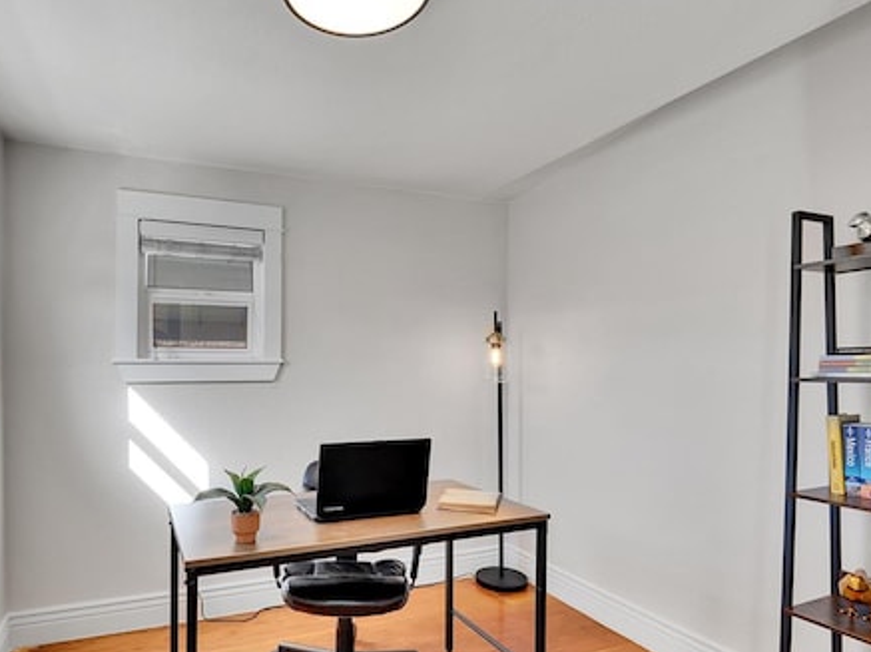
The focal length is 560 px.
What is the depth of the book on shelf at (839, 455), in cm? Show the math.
Edge pixels: (847, 413), (832, 495)
Real size ≈ 25.7 cm
Apparent size = √((847 − 832)² + (495 − 413)²) = 83 px
Depth = focal length × real size ÷ apparent size = 560 × 25.7 ÷ 83 = 173.4 cm
